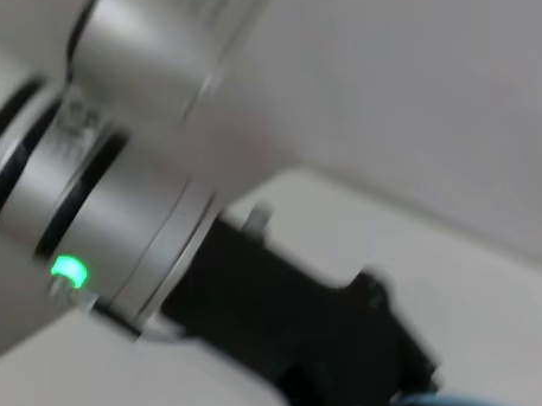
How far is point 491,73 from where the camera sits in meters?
0.464

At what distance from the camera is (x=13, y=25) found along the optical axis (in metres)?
1.233

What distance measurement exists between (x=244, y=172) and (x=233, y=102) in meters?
0.113

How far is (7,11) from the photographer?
121.6 cm

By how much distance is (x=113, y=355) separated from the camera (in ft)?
2.082

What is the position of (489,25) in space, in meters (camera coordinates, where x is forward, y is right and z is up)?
(0.440, 0.133, 0.109)

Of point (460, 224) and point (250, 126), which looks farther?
point (250, 126)

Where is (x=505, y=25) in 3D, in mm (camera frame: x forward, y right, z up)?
(429, 140, 106)

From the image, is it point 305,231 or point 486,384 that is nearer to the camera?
point 486,384

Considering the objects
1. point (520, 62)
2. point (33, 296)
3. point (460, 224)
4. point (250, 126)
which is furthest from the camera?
point (33, 296)

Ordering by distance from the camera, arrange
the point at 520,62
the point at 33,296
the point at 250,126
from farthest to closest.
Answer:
the point at 33,296 > the point at 250,126 > the point at 520,62

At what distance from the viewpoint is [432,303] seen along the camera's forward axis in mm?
539

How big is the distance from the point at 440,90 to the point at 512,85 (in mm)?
68

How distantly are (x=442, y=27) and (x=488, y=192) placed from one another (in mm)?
135

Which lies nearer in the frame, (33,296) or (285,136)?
(285,136)

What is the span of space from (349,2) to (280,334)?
33.0 centimetres

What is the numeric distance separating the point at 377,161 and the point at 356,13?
15.1cm

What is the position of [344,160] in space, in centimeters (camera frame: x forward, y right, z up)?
(69.5, 7.1, 4.1)

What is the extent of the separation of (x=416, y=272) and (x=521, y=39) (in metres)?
0.212

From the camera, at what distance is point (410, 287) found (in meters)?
0.562

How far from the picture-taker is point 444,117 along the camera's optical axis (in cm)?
53.1

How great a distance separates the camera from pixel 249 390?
0.544m

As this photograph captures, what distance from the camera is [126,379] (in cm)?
60.4
